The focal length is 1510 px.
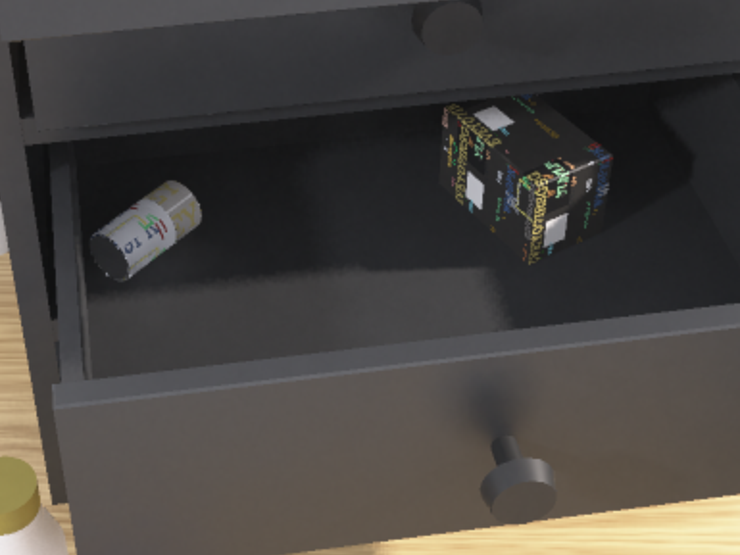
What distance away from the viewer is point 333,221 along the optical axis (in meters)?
0.73

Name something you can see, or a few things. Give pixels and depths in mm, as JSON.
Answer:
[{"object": "box", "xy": [525, 173], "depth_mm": 688}, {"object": "battery", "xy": [145, 231], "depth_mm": 691}]

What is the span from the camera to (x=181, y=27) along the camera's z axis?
57.8 centimetres

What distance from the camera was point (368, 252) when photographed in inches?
28.27

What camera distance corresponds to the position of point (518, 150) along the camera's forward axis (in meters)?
0.70

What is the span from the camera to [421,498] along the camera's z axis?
0.58 metres

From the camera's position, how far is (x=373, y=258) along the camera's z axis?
71.5 cm

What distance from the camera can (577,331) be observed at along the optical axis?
0.55m
